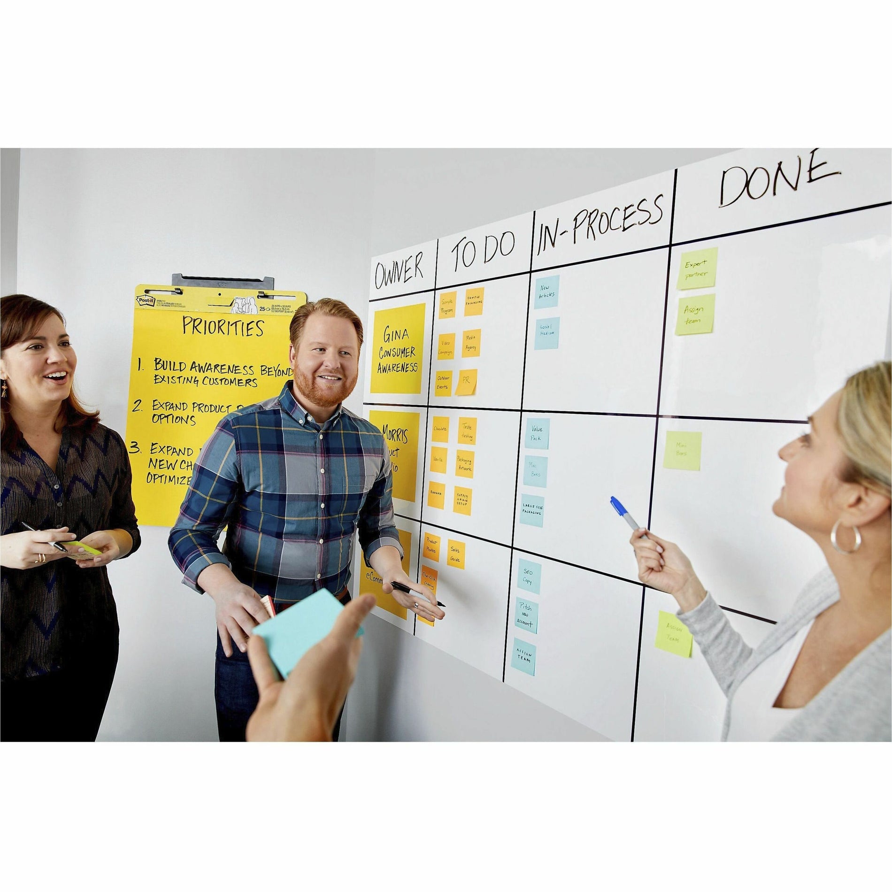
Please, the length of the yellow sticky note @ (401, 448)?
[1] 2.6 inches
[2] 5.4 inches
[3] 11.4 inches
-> 3
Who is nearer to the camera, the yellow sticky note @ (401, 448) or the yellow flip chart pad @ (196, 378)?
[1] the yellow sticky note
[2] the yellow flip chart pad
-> 2
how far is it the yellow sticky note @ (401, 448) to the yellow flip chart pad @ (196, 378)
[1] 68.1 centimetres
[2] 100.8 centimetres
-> 1
